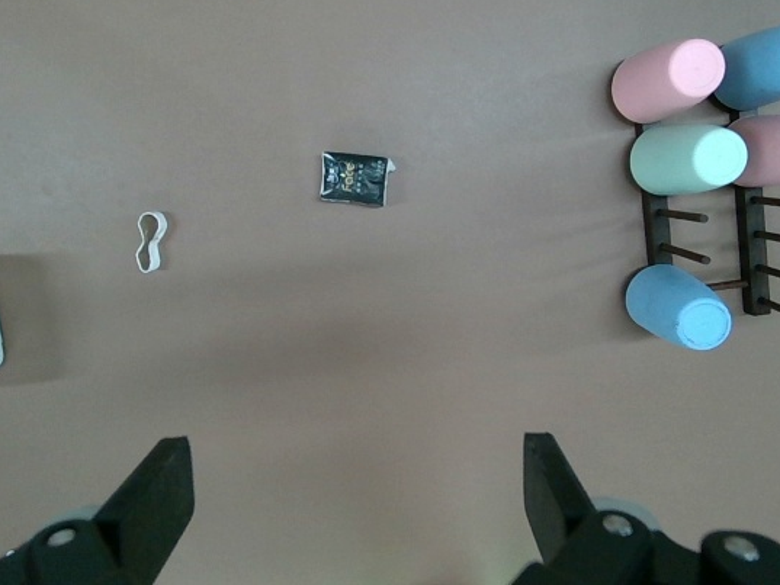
Query: Width of the black wrapper seen at 358,179 please. Report lengths in inches.
Result: Looks like 3 inches.
Query: Please give distance of the dark rack seen at 753,251 from the black wrapper seen at 358,179. Report lengths in inches.
Result: I get 18 inches.
